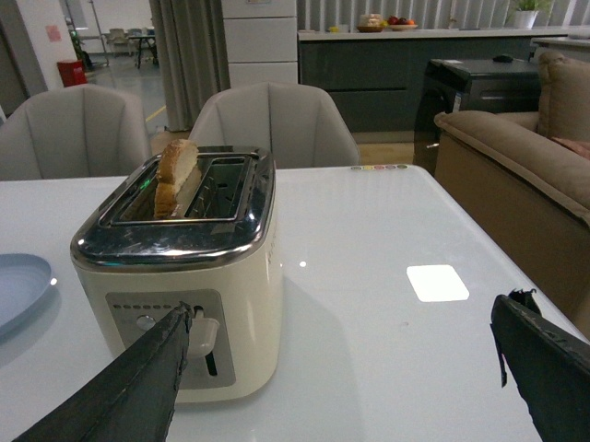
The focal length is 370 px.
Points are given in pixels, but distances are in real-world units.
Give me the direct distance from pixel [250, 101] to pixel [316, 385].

855 millimeters

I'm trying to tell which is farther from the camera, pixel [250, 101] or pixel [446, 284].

pixel [250, 101]

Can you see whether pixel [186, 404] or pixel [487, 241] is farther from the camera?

pixel [487, 241]

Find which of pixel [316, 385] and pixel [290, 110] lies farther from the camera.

pixel [290, 110]

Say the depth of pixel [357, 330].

444 millimeters

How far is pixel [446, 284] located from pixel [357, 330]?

159 millimeters

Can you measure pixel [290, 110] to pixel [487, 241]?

652 millimeters

